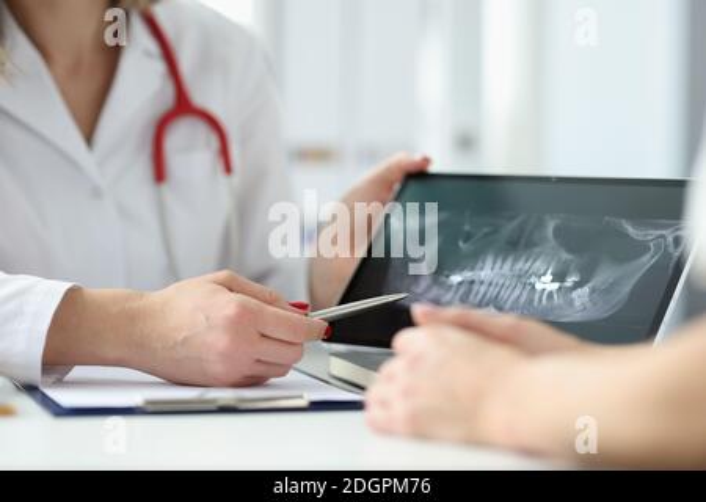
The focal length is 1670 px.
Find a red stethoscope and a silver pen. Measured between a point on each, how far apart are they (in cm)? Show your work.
Red stethoscope: pixel (159, 143), depth: about 167.1 cm
Silver pen: pixel (356, 308), depth: about 125.7 cm
Offset in the image plane: about 24.9 cm
Depth offset = 167.1 - 125.7 = 41.4 cm
Total distance = sqrt(offset in the image plane^2 + depth offset^2) = sqrt(24.9^2 + 41.4^2) = 48.3 cm
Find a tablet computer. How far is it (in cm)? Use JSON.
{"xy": [529, 253], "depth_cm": 127.9}
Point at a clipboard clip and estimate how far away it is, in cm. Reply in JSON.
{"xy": [226, 403], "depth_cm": 112.8}
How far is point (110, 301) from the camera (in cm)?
126.5
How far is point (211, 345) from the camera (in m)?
1.205
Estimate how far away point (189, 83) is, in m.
1.750
